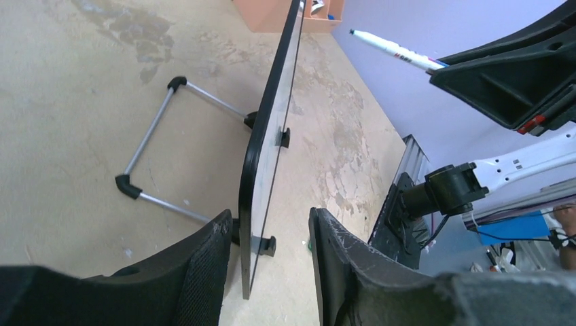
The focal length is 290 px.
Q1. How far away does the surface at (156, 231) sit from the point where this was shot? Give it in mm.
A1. 262mm

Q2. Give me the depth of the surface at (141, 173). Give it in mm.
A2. 274mm

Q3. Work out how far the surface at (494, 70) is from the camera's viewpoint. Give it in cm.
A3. 22.8cm

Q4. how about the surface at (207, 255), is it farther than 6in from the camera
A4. No

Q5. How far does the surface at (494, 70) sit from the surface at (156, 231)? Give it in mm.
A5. 315mm

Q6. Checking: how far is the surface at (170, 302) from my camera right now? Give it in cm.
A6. 6.3cm

